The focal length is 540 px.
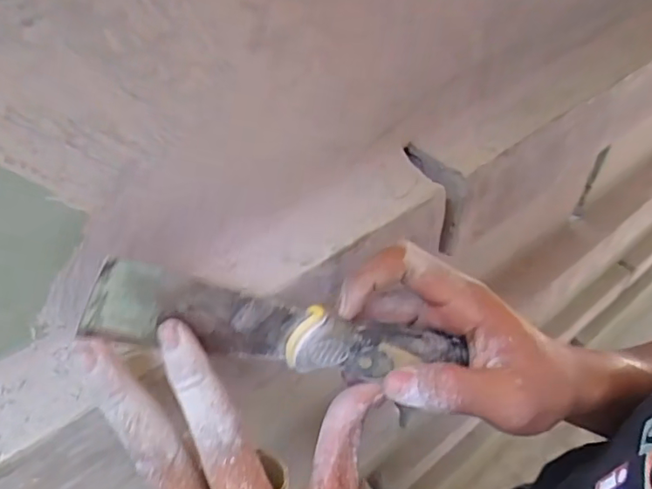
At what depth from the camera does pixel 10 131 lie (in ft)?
0.58

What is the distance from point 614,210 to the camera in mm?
693

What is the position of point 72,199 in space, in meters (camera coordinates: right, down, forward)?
(-0.096, -0.017, 0.205)

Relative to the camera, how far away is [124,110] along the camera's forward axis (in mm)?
198

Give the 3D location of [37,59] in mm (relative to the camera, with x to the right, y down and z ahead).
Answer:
(-90, -58, 169)

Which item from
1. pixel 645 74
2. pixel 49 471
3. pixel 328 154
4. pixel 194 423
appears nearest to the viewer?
pixel 194 423

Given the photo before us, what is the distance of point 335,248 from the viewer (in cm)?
27.8

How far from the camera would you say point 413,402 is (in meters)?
0.25

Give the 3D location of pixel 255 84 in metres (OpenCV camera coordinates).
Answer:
(-0.030, -0.067, 0.227)

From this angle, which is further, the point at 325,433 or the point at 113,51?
the point at 325,433

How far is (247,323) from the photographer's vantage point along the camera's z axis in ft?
0.76

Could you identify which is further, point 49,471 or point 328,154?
point 328,154

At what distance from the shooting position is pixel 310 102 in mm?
255

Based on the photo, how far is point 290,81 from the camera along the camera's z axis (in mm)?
239

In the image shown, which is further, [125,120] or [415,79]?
[415,79]

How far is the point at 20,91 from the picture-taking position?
0.560ft

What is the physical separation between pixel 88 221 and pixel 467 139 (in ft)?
0.73

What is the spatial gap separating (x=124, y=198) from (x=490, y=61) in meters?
0.24

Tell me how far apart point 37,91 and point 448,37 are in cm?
21.2

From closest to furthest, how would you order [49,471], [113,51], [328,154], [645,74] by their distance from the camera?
[113,51] < [49,471] < [328,154] < [645,74]

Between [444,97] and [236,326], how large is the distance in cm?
19.0

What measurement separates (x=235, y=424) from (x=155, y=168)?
0.352 ft

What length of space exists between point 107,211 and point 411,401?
0.16 m
